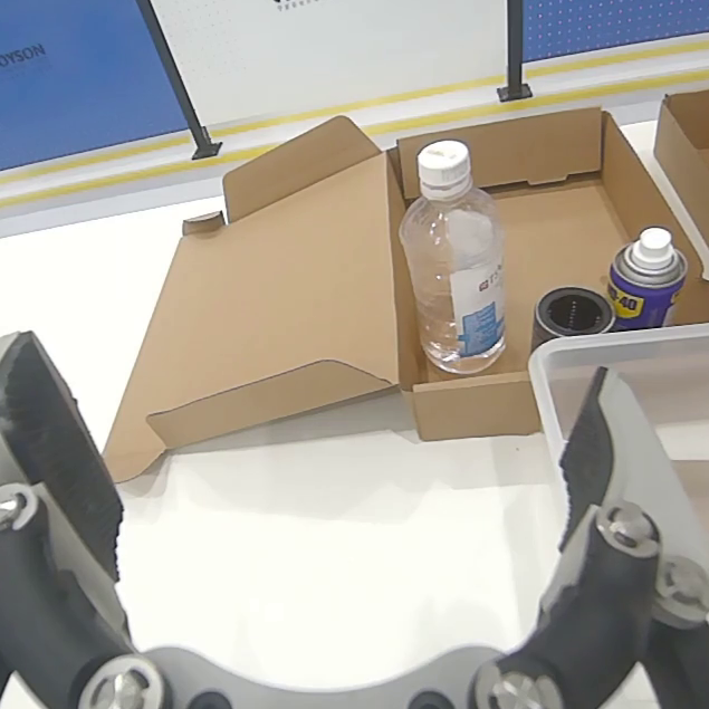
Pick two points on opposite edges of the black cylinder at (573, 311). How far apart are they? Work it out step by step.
Actual size ≈ 5.4 cm
Opposite edges: (532, 322), (610, 303)
Apparent size = sqrt((610 - 532)^2 + (322 - 303)^2) = 80 px
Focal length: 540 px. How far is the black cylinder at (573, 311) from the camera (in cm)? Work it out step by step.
Depth = focal length * actual size / apparent size = 540 * 5.4 / 80 = 36.5 cm
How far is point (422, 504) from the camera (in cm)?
36.9
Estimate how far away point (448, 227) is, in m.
0.33
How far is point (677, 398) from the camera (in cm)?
33.7
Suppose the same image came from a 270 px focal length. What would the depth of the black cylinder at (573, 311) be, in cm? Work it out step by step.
Depth = focal length * actual size / apparent size = 270 * 5.4 / 80 = 18.2 cm
